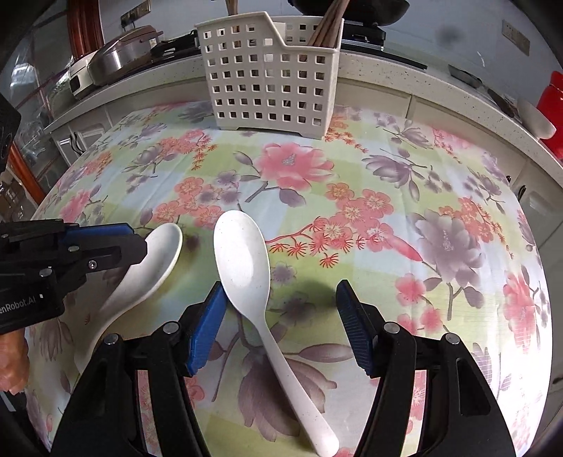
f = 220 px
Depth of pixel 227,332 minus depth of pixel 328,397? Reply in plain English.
About 2.4 cm.
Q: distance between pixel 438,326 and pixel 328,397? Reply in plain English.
About 8.5 cm apart.
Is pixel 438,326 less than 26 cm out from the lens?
Yes.
